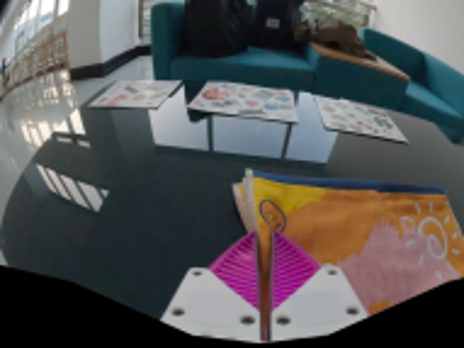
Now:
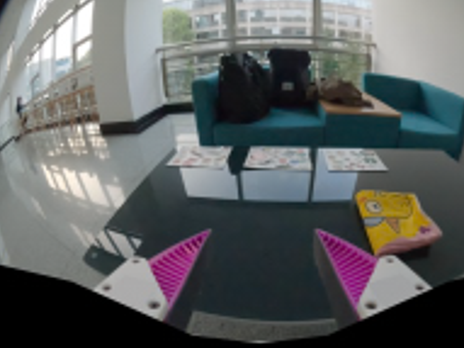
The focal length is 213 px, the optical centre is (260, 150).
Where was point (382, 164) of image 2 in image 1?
[399, 131]
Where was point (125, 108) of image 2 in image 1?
[94, 50]
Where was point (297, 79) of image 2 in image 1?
[286, 16]
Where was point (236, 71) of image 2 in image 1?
out of view
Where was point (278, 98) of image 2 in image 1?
[259, 35]
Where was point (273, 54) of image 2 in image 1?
out of view
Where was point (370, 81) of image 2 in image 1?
[371, 38]
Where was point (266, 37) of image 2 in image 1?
out of view
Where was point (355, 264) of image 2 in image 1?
on the gripper
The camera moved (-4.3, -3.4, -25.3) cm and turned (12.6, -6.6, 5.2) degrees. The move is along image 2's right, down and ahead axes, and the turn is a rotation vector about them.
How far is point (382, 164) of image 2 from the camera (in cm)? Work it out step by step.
Match in image 1: (399, 131)
Lens distortion: too large to triangulate
Depth ≈ 63.8 cm
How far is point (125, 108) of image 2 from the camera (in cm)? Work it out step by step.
Match in image 1: (94, 50)
Lens distortion: too large to triangulate
Depth ≈ 239.3 cm
